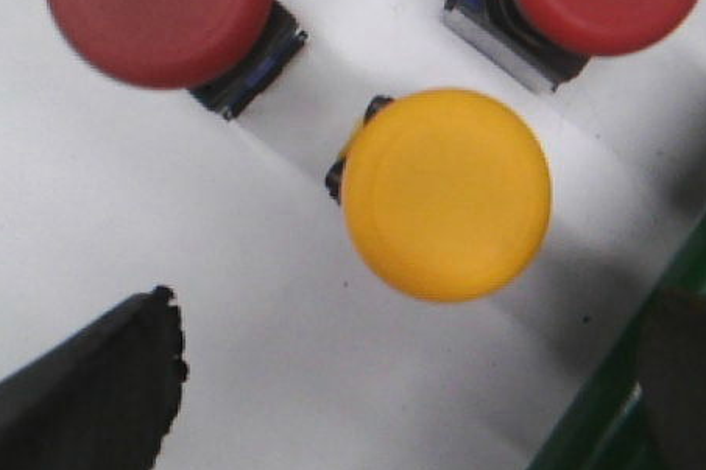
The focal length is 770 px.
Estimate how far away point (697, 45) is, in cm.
22.3
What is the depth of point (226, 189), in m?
0.21
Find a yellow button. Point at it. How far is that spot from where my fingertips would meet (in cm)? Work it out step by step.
Where the fingertips would meet: pixel (413, 389), depth ≈ 11.6 cm
Yellow button: pixel (448, 195), depth ≈ 14.0 cm
Forward = object depth - fingertip depth = 14.0 - 11.6 = 2.4 cm
Right of the fingertips ≈ 0.6 cm
Down from the fingertips ≈ -2.9 cm
Distance = sqrt(forward^2 + right^2 + down^2) = sqrt(2.4^2 + 0.6^2 + (-2.9)^2) = 3.8 cm
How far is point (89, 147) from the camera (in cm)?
20.6
